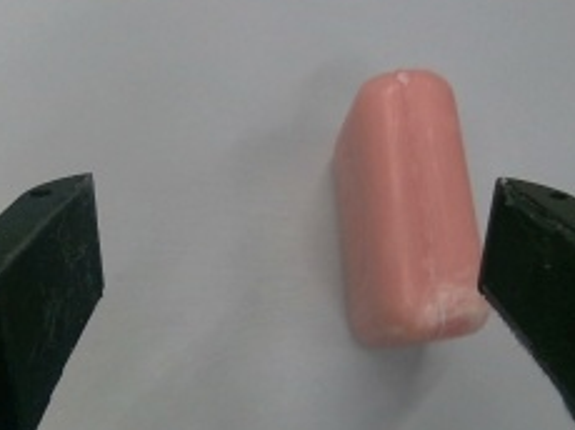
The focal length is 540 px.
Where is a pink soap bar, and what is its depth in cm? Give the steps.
Location: (411, 211)
Opposite edges: (391, 73), (420, 344)
Apparent size = √((420 - 391)² + (344 - 73)²) = 273 px
Actual size ≈ 7.6 cm
Depth = focal length × actual size / apparent size = 540 × 7.6 / 273 = 15.0 cm
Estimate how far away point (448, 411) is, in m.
0.181
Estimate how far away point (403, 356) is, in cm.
18.5
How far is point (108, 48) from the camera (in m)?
0.213
